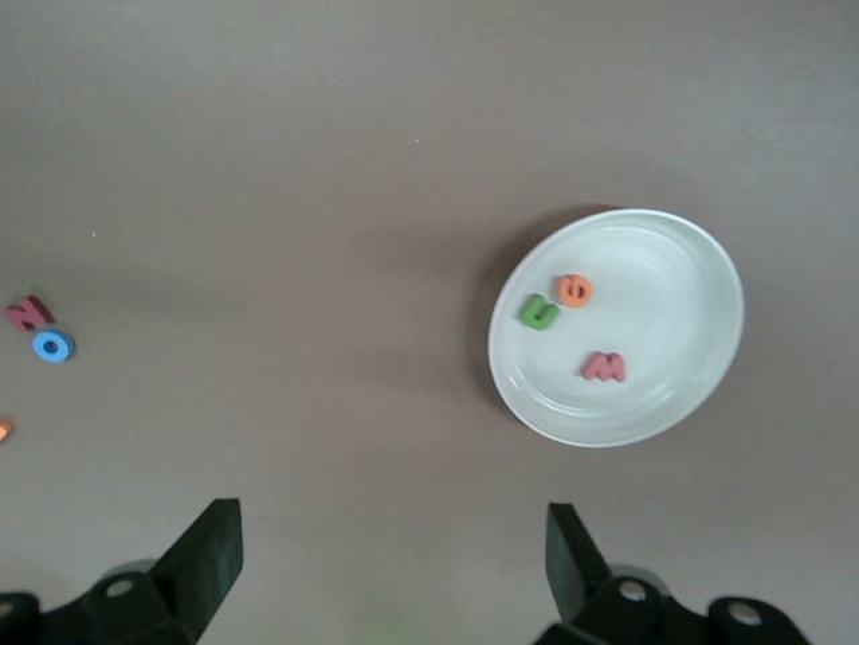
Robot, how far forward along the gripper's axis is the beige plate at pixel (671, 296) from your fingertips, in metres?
Roughly 0.250 metres.
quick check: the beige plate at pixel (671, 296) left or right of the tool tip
I'm going with right.
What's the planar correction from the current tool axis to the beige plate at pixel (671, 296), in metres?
The gripper should go 0.202 metres right and 0.053 metres up.
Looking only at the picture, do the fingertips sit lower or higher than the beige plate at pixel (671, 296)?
The fingertips are lower in the picture.
